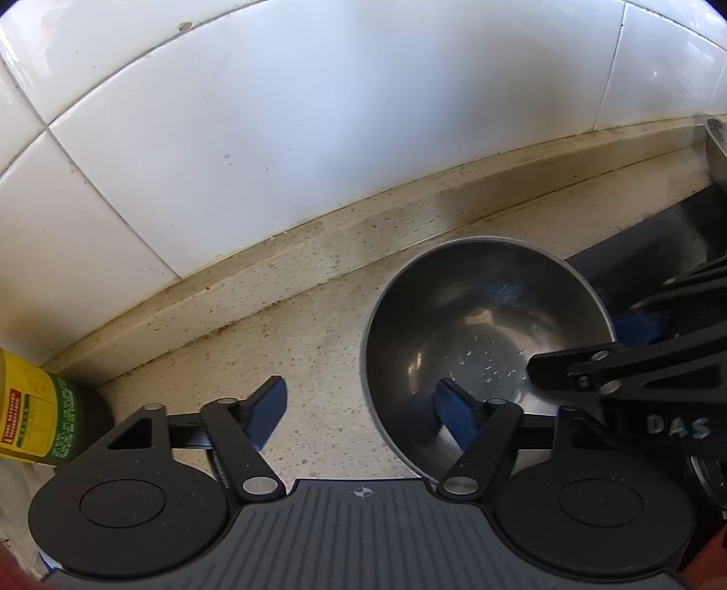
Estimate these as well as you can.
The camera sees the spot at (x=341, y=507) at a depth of 2 inches.
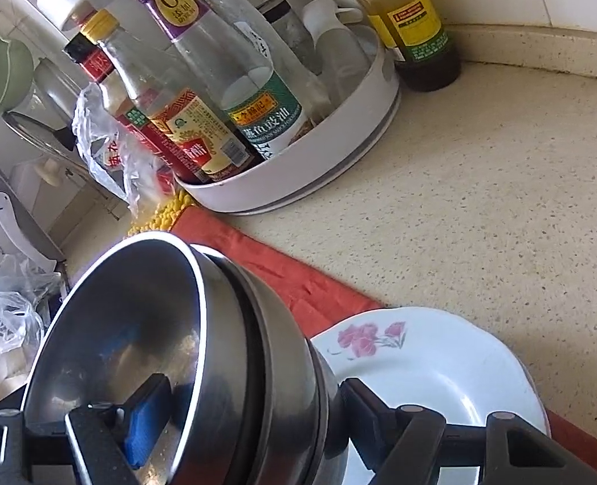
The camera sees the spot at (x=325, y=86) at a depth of 16 inches.
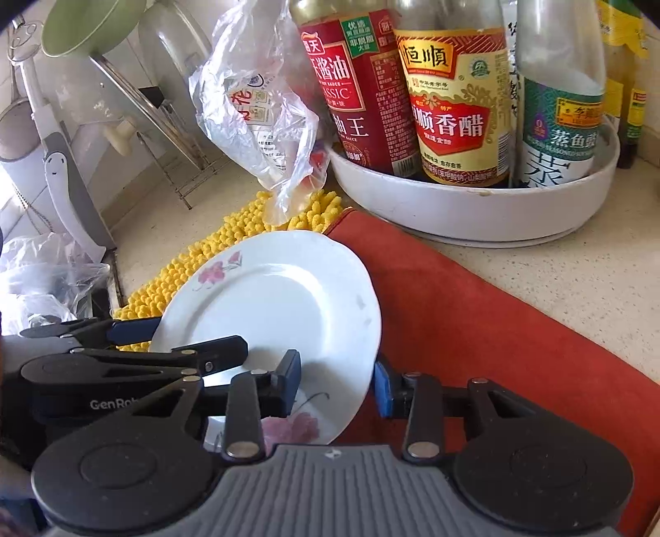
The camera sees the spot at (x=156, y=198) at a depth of 19 inches.
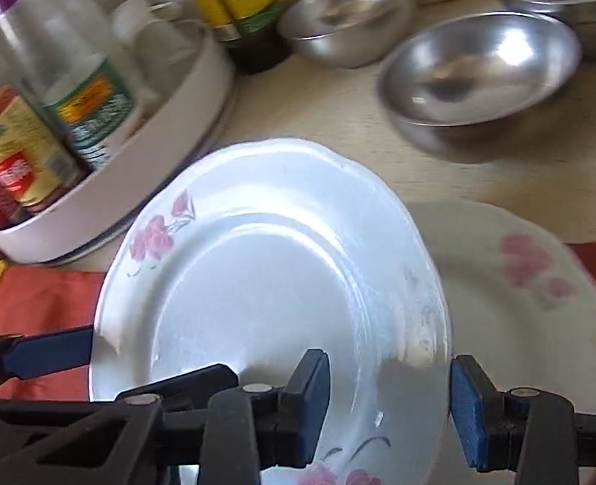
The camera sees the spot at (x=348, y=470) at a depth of 6 inches.
